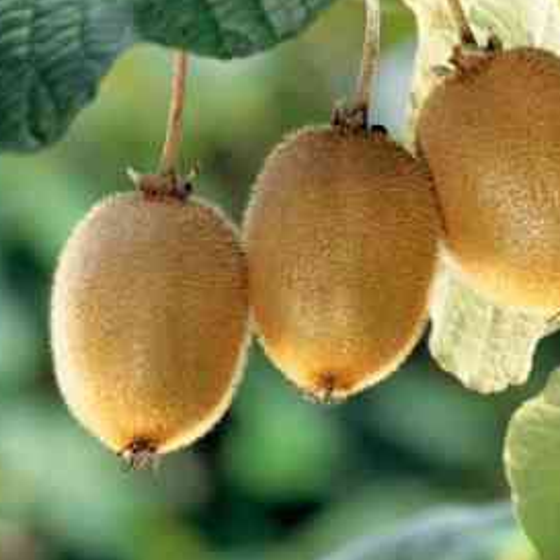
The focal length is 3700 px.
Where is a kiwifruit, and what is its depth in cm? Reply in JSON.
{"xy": [150, 321], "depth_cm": 86.9}
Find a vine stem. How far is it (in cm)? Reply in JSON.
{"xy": [368, 33], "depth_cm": 91.9}
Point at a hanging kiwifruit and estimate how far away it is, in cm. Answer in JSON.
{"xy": [339, 249], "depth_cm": 86.7}
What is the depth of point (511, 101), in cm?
88.3
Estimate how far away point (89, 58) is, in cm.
79.8
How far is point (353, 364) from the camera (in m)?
0.87
